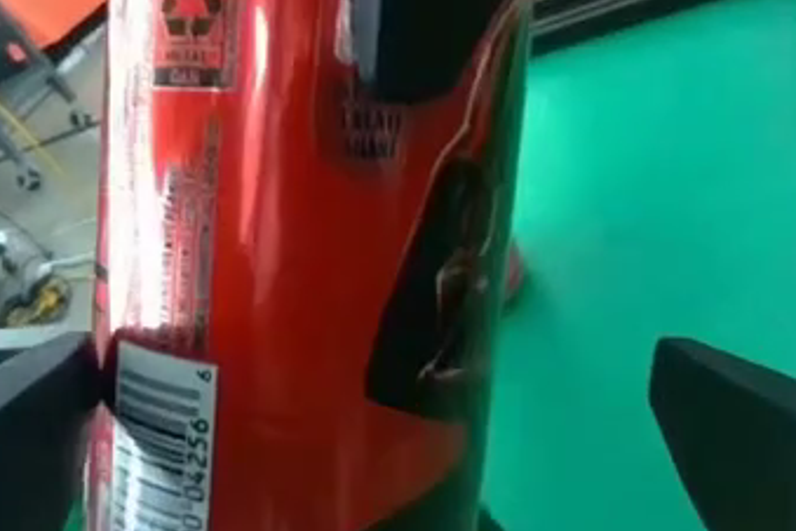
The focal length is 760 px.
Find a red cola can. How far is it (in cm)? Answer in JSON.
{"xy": [306, 203], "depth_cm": 9.5}
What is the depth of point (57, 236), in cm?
336.3
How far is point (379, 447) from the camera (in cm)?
10.1
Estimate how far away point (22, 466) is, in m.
0.080
